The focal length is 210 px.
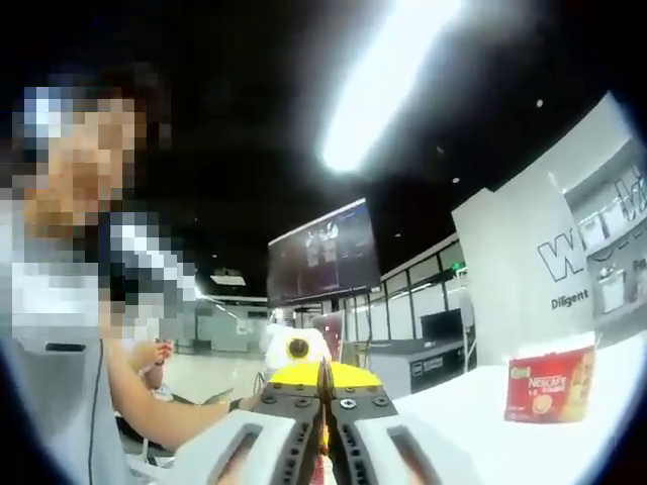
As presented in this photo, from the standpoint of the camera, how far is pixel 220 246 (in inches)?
135.81

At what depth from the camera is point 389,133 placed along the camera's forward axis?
1681 millimetres

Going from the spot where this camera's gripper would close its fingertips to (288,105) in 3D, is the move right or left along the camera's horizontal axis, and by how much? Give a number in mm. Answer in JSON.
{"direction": "left", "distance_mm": 311}

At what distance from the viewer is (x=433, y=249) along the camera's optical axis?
383.6 cm

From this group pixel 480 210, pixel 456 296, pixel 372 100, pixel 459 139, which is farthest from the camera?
pixel 456 296

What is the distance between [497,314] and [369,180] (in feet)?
7.344

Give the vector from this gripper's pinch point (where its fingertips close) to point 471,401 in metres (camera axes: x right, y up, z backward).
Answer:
(0.469, -0.403, -0.335)

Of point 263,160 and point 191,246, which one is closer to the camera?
point 263,160

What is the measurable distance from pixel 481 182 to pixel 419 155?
41.89 inches

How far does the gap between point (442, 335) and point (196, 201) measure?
4.264 m

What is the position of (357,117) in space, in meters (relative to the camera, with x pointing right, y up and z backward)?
(0.252, 1.119, -1.375)

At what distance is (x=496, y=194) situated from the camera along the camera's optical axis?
199.1 centimetres

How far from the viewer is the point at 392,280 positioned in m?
5.176

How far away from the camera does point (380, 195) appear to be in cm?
250.8

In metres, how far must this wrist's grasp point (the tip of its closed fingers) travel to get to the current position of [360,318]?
5.920

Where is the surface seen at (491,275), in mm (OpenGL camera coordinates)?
(2047, -166, -2042)

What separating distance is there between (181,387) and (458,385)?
3495 mm

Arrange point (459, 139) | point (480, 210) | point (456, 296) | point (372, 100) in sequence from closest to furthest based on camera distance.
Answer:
point (372, 100), point (459, 139), point (480, 210), point (456, 296)

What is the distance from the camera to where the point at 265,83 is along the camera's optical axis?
46.50 inches

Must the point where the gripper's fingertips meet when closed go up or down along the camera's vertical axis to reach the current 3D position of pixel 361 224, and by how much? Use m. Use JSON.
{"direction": "up", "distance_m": 0.190}

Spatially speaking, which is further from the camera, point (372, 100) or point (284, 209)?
point (284, 209)

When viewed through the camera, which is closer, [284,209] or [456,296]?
[284,209]

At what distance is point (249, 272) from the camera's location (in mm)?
4531

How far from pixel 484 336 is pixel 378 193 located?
2271 mm

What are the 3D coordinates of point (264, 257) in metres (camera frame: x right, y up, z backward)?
(-1.119, 0.085, -3.861)

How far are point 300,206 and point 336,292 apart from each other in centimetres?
208.5

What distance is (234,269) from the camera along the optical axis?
14.187 ft
